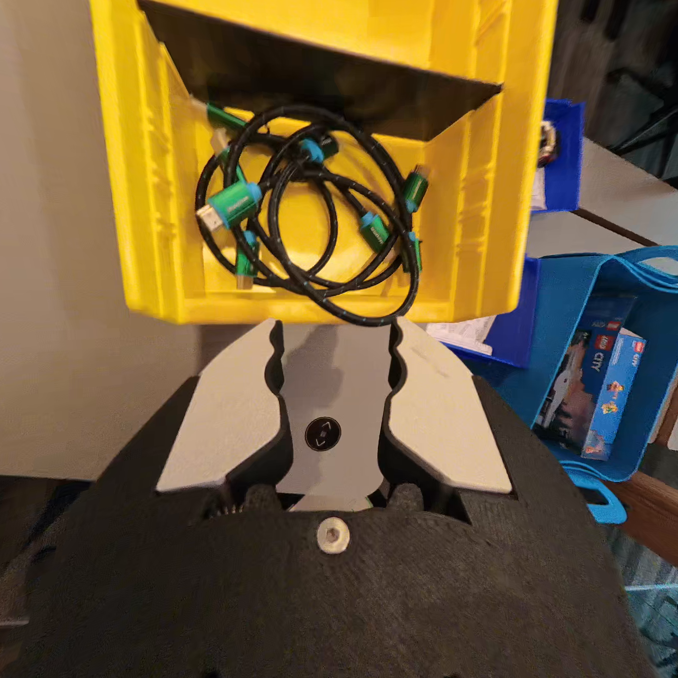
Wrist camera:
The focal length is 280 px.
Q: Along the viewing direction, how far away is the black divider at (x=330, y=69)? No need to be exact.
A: The depth is 163 millimeters.
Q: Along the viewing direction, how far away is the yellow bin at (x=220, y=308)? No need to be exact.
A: The depth is 181 millimeters.
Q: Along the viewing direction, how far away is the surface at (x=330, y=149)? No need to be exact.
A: The depth is 212 millimeters.
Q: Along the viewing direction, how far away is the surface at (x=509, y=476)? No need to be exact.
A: The depth is 63 millimeters.
